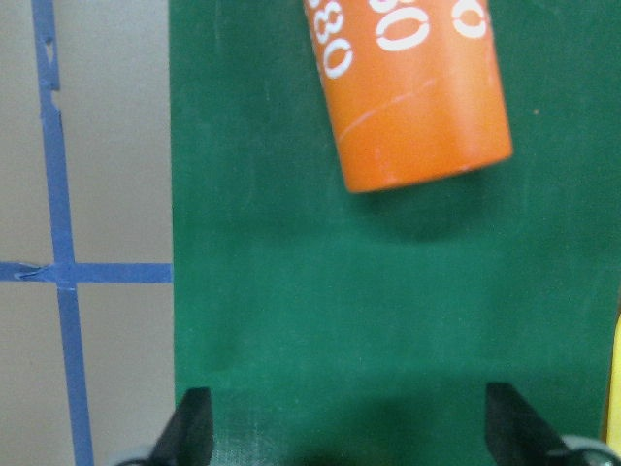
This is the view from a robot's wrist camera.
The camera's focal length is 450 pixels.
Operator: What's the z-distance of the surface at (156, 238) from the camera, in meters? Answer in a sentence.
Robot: The surface at (156, 238) lies at roughly 0.221 meters from the camera.
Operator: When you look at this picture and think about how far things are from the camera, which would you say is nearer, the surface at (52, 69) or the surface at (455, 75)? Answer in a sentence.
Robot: Looking at the surface at (52, 69) and the surface at (455, 75), what sits nearer the lens is the surface at (455, 75).
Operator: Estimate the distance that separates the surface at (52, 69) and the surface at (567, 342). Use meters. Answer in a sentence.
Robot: A string stretched from the surface at (52, 69) to the surface at (567, 342) would measure 0.244 meters.
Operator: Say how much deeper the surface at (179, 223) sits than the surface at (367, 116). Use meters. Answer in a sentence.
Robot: With the surface at (367, 116) set to zero depth, the surface at (179, 223) sits at 0.024 meters.
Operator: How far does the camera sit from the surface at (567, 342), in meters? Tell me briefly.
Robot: The camera depth at the surface at (567, 342) is 0.152 meters.
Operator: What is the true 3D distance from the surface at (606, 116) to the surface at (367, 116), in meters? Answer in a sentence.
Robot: Measured in 3D, the distance from the surface at (606, 116) to the surface at (367, 116) is 0.079 meters.
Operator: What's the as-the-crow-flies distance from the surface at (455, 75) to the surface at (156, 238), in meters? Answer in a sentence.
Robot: Between the surface at (455, 75) and the surface at (156, 238), the distance is 0.159 meters.
